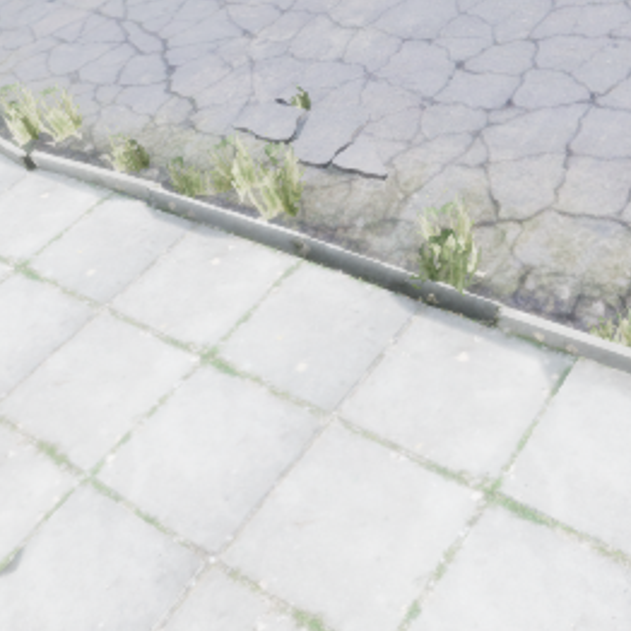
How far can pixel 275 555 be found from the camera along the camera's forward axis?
376cm

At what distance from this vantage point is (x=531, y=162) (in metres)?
5.51

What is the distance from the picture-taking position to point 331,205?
5.66m

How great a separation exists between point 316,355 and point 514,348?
3.83ft

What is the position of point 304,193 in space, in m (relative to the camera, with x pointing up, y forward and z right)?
(0.89, 5.83, -0.06)

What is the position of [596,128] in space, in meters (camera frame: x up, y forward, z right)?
(1.35, 5.62, 2.07)

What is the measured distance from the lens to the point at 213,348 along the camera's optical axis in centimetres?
489

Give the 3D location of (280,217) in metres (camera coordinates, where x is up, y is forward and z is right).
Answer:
(0.69, 5.69, -0.24)

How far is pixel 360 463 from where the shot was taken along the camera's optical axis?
13.2ft

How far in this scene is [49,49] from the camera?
874cm

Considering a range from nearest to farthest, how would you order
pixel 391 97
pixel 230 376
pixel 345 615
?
pixel 345 615
pixel 230 376
pixel 391 97

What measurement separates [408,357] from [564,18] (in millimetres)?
4084

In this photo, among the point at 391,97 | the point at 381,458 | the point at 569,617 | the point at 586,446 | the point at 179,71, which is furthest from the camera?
the point at 179,71

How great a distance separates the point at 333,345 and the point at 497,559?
5.53 feet

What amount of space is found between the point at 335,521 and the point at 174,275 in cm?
238

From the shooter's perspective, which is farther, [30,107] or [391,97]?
[30,107]

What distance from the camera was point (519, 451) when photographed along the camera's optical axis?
3.86m

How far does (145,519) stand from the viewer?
13.4ft

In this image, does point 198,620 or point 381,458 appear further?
point 381,458

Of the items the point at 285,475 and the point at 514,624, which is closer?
the point at 514,624

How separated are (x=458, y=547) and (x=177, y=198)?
3.47 meters

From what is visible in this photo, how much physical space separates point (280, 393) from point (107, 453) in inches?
41.3

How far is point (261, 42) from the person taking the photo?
7.78m
